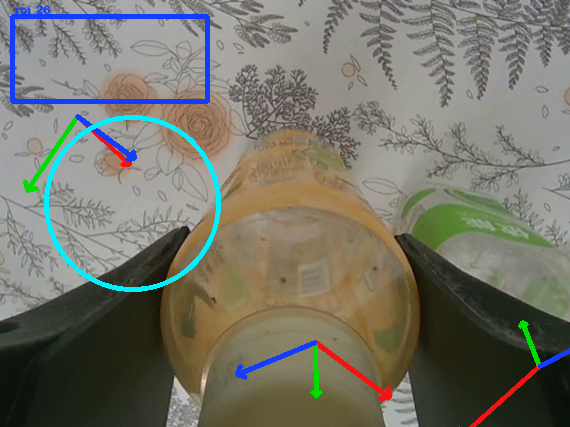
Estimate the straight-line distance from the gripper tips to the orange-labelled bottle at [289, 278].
0.041 m

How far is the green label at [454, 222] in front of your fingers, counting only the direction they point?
0.032 m

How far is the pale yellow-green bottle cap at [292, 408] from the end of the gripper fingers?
0.070 m

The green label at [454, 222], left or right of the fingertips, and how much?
0.066 m to the right

